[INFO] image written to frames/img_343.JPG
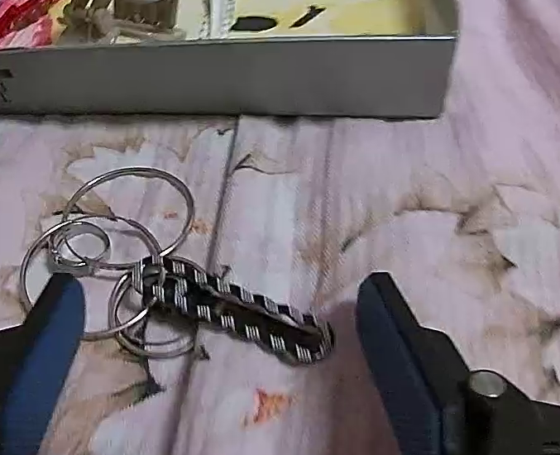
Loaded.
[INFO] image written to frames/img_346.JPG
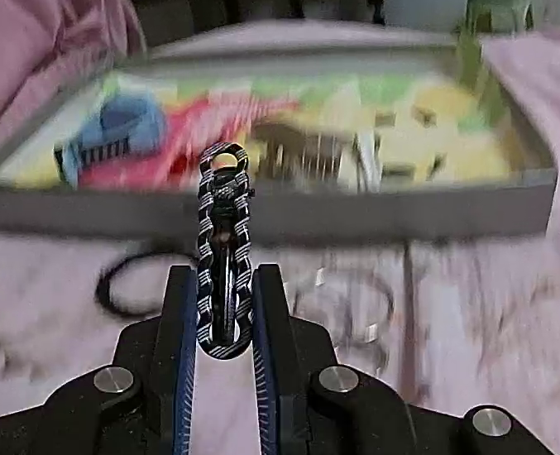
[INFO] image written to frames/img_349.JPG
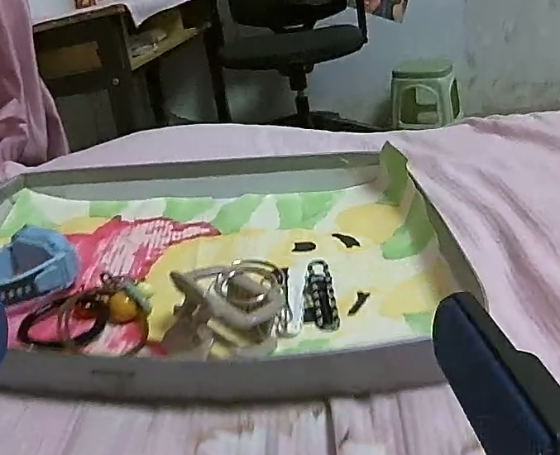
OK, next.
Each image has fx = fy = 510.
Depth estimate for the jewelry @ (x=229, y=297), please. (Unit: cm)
27.1
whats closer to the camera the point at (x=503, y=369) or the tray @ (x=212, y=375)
point at (x=503, y=369)
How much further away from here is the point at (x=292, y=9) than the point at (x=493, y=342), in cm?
171.3
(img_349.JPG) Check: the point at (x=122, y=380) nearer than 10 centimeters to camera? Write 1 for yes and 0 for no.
0
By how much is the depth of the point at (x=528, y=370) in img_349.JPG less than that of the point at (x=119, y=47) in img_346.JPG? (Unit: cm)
96.5
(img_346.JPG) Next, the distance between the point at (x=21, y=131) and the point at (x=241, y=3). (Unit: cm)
198.9
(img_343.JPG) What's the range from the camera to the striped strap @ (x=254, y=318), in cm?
13.0
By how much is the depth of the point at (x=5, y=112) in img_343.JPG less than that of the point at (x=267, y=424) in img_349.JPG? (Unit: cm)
3.9
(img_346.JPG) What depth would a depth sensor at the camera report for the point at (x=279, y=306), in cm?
10.1
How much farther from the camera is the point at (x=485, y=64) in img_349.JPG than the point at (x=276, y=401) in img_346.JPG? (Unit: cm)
195.9
